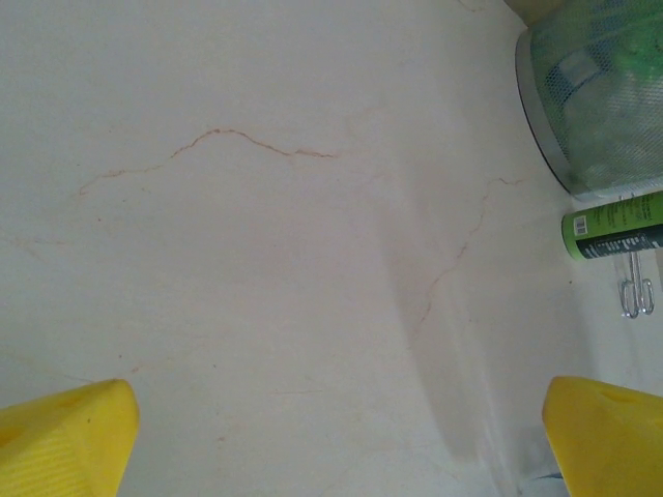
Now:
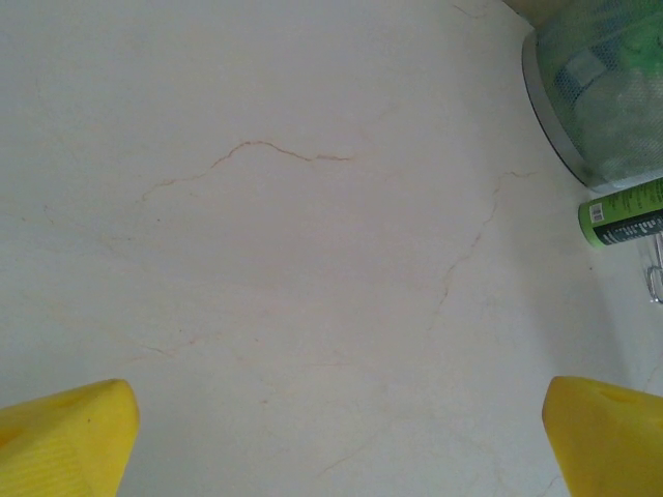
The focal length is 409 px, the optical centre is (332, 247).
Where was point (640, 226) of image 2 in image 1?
[623, 242]
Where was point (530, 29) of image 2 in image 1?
[524, 27]
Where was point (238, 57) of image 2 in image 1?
[210, 27]
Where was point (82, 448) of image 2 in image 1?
on the gripper
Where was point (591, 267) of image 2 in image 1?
[570, 280]
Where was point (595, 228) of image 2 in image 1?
[577, 241]
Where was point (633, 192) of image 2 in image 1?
[619, 207]
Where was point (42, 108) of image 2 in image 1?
out of view
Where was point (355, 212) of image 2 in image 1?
[336, 217]
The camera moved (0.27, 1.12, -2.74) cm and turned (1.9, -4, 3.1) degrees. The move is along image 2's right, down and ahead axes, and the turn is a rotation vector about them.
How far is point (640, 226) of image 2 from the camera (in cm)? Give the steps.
Match in image 1: (623, 242)
Lens distortion: small
With the camera's turn undone = (623, 242) rotated by (-1.9, 4, -3.1) degrees = (668, 238)
Shift in x = 668 − 640 = 28 px
Pixels from centre = 668 − 332 = 336 px
Depth = (focal length × move right − pixels from centre × move ahead) / shift = (409 × 0.27 − 336 × (-2.74)) / 28 = (110.43 − (-920.64)) / 28 = 1031.07 / 28 = 36.8 cm
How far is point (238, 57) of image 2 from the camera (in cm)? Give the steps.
Match in image 1: (210, 27)
Lens distortion: small
With the camera's turn undone = (210, 27) rotated by (-1.9, 4, -3.1) degrees = (231, 54)
Shift in x = 231 − 238 = -7 px, too small to triangulate
Depth ≈ 22.5 cm
